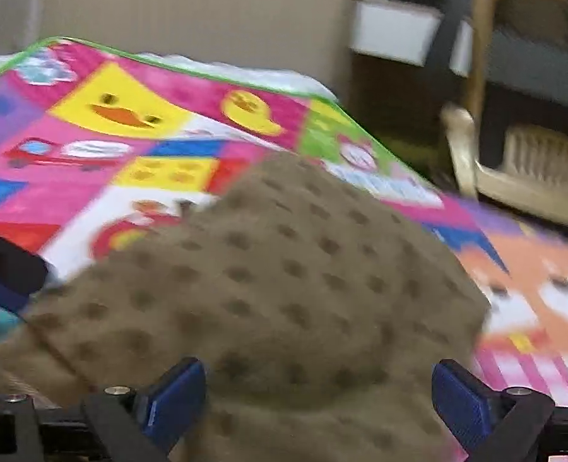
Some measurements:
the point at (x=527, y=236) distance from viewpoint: 447 millimeters.
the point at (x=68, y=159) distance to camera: 504 millimeters.
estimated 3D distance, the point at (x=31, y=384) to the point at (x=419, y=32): 1361 millimeters.
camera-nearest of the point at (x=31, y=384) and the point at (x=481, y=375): The point at (x=31, y=384).
